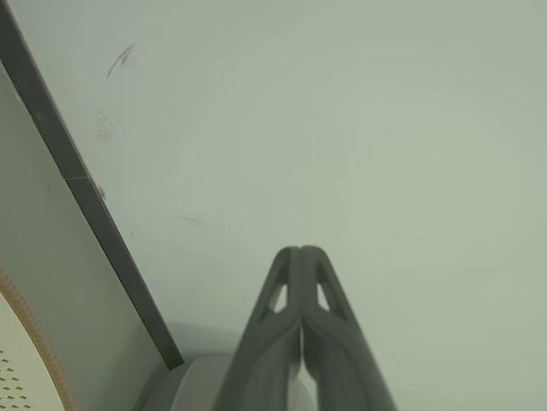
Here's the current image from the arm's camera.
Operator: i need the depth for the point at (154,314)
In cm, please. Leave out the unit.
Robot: 85
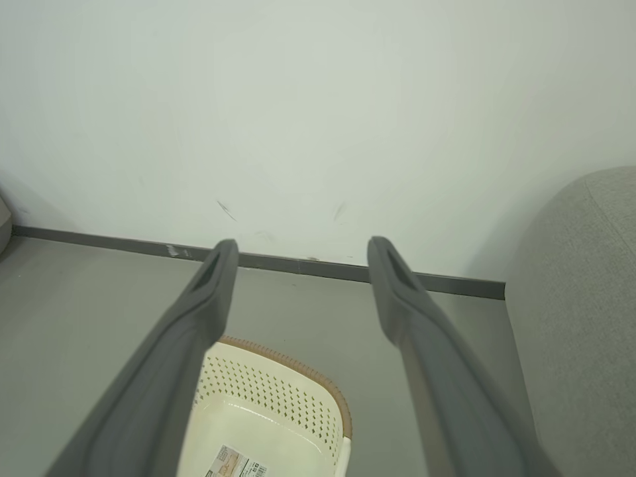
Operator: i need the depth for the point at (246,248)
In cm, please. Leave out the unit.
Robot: 76
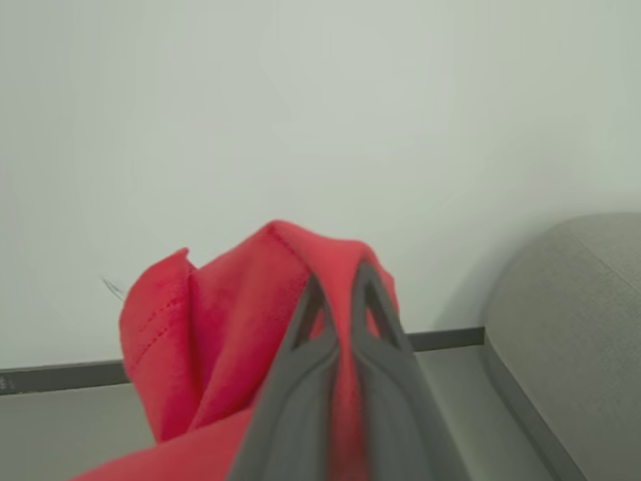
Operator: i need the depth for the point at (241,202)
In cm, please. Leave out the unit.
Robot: 57
